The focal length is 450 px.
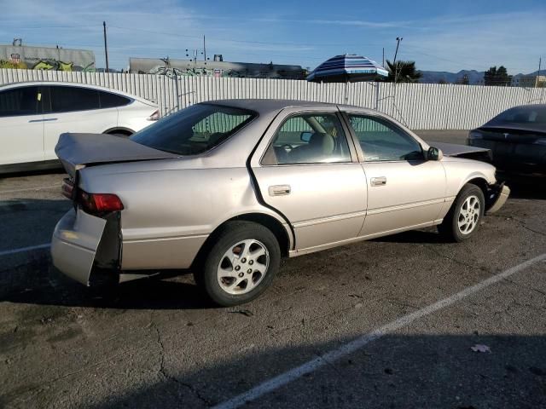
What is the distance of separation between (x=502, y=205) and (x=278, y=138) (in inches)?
169

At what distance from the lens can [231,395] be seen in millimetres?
2521

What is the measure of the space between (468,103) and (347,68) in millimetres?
13150

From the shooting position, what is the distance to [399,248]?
5.00m

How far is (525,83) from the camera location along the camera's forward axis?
3266 centimetres

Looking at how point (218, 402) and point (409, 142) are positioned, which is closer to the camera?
point (218, 402)

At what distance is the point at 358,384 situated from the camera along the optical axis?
8.71 ft

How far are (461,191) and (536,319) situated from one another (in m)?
1.85

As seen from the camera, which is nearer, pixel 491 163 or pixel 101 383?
pixel 101 383

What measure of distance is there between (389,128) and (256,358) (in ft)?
9.05

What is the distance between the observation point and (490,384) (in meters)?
2.68

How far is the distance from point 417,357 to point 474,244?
107 inches

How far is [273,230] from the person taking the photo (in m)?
3.68

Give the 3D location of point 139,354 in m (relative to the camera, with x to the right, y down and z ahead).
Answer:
(-0.85, 0.96, 2.88)

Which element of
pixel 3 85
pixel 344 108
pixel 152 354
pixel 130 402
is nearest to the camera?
pixel 130 402

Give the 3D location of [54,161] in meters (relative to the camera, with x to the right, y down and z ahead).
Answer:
(-3.76, -0.74, 7.77)

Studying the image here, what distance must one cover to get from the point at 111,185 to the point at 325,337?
1.78m

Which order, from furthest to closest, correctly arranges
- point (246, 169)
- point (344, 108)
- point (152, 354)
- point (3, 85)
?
point (3, 85) > point (344, 108) > point (246, 169) > point (152, 354)

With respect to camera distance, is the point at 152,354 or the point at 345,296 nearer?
the point at 152,354

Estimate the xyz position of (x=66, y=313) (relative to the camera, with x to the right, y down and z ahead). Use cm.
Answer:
(-153, 81, 336)

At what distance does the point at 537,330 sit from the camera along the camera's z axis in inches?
131

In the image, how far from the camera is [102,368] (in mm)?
2736

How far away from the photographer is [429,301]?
3754 mm
